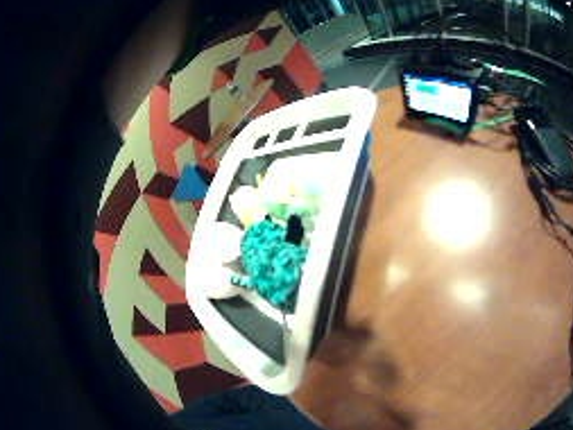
Looking at the point at [390, 295] and the point at [259, 166], the one further back is the point at [259, 166].
Between the point at [515, 247] and the point at [402, 168], the greater distance from the camera belongs to the point at [402, 168].
The image puts the point at [474, 102] at a depth of 12.0cm.
Between the point at [259, 166] and the point at [515, 247], the distance is 38.9cm.
The image puts the point at [399, 322] at a depth of 16.4cm.
